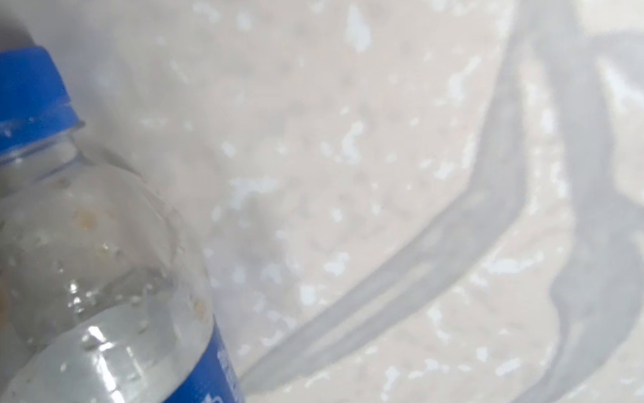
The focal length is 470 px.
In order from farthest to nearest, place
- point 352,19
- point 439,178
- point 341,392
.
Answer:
point 341,392 > point 439,178 > point 352,19

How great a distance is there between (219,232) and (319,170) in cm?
3.4

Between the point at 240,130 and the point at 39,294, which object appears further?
the point at 240,130

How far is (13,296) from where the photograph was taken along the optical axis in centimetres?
8.7

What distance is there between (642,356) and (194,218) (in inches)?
5.96

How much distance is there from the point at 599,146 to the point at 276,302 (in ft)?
0.315

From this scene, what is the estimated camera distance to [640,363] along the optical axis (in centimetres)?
17.4

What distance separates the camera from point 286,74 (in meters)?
0.113

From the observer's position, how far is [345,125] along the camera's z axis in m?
0.121

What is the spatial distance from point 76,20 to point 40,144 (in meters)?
0.030

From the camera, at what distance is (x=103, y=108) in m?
0.112

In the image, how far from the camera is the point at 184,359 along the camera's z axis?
4.06 inches

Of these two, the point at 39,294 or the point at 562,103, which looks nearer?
the point at 39,294

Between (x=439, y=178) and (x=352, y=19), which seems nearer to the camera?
(x=352, y=19)

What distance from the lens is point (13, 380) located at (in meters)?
0.087

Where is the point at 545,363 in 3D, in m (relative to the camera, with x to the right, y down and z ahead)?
(0.073, 0.050, 0.172)

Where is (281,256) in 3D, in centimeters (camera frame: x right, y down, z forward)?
(-1.3, 1.5, 14.0)

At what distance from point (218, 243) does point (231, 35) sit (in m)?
0.056

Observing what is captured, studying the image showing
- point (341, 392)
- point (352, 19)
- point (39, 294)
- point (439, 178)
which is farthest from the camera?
point (341, 392)

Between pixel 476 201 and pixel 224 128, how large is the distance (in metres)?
0.071

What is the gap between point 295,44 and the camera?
0.110 m

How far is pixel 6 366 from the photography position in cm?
8.7

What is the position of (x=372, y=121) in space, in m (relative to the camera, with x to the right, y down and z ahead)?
(0.012, -0.019, 0.121)
